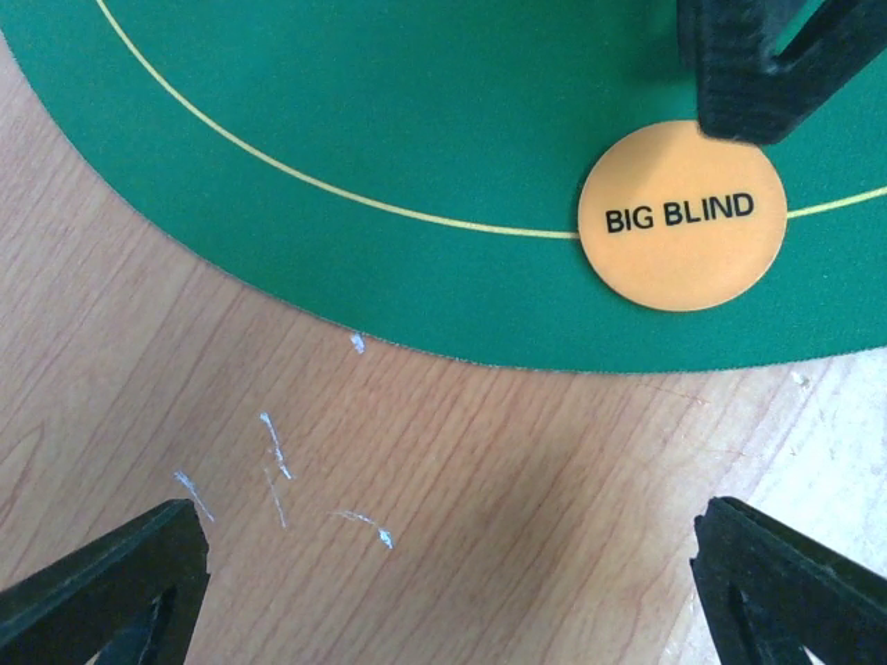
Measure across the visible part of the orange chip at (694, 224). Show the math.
Real size ≈ 4.9 cm
Endpoints: (586, 180), (775, 257)
Size in pixels = sqrt((775 - 586)^2 + (257 - 180)^2) = 204 px
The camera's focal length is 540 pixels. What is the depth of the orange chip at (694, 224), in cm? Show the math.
Depth = focal length * real size / size in pixels = 540 * 4.9 / 204 = 13.0 cm
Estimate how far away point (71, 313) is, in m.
0.174
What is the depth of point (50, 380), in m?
0.173
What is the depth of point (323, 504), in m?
0.151
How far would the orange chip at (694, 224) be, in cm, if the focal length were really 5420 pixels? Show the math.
Depth = focal length * real size / size in pixels = 5420 * 4.9 / 204 = 130.2 cm
